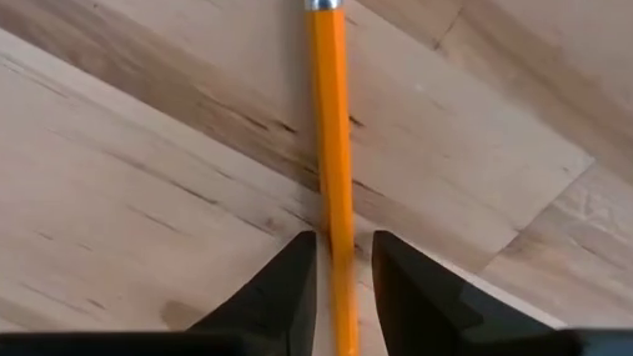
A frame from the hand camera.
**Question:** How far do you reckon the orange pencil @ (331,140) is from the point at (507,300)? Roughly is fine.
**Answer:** 3 in.

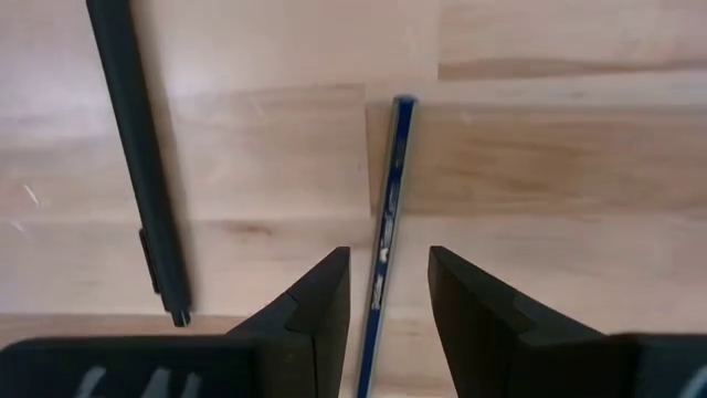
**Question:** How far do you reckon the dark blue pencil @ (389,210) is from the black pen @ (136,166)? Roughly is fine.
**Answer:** 3 in.

